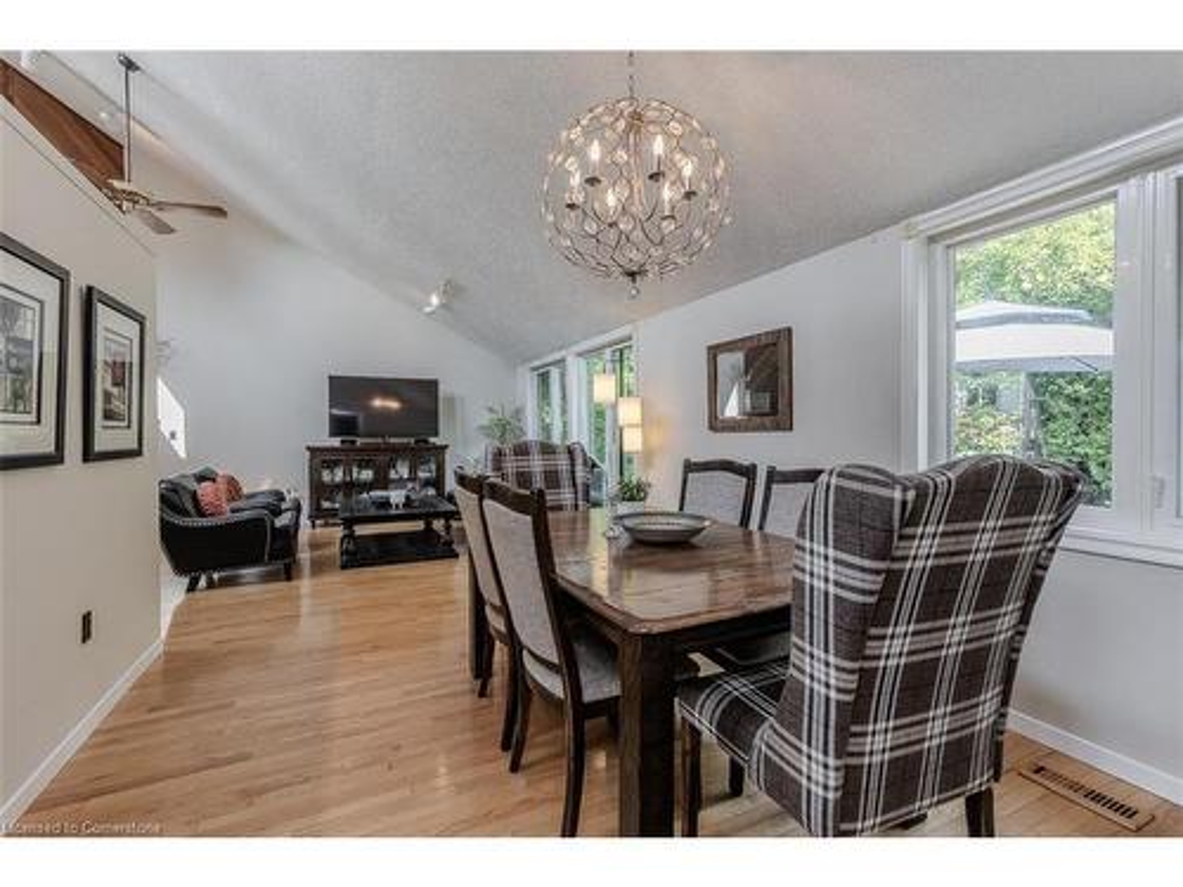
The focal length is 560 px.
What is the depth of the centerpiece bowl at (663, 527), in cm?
189.2
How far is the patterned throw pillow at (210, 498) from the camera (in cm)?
415.6
